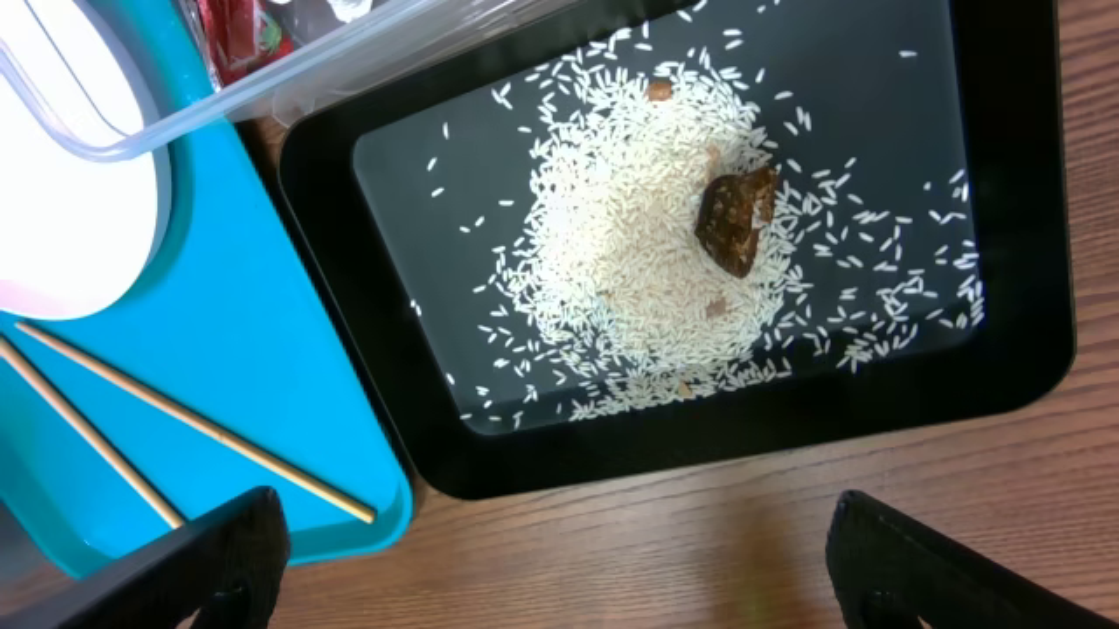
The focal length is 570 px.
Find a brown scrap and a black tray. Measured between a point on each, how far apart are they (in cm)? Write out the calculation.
Brown scrap: at (740, 194), depth ≈ 21.7 cm
Black tray: at (985, 374), depth ≈ 23.4 cm
Difference in the image plane ≈ 12.9 cm
Depth difference = 23.4 - 21.7 = 1.7 cm
Straight-line distance = √(difference in the image plane² + depth difference²) = √(12.9² + 1.7²) = 13.0 cm
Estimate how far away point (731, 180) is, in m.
0.221
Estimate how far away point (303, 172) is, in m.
0.239
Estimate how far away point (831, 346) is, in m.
0.253
